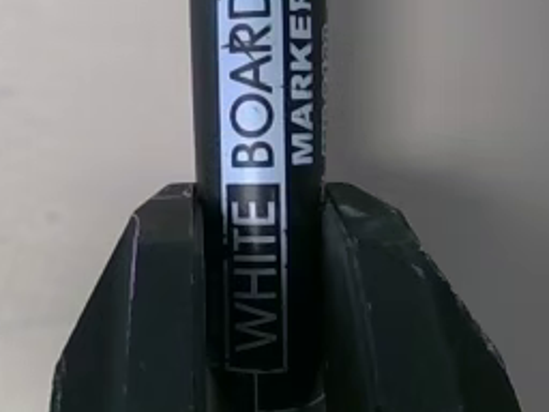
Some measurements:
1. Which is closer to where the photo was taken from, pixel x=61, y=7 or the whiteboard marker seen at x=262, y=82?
whiteboard marker seen at x=262, y=82
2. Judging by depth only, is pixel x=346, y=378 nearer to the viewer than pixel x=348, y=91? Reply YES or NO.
YES.
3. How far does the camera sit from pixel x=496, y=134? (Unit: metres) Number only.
0.137
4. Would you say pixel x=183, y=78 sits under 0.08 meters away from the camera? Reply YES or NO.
NO.
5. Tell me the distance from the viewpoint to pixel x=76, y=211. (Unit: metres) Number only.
0.135
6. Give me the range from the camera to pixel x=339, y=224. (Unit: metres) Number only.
0.103
